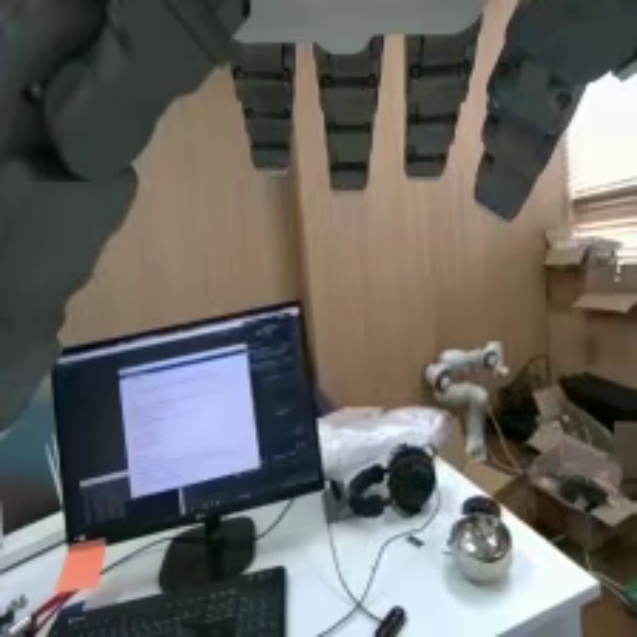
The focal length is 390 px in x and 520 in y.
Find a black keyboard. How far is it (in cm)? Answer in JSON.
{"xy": [254, 604], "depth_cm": 70.7}
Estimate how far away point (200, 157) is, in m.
2.445
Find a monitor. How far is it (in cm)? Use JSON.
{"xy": [209, 422], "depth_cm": 84.9}
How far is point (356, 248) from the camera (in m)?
2.546
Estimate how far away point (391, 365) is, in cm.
263.6
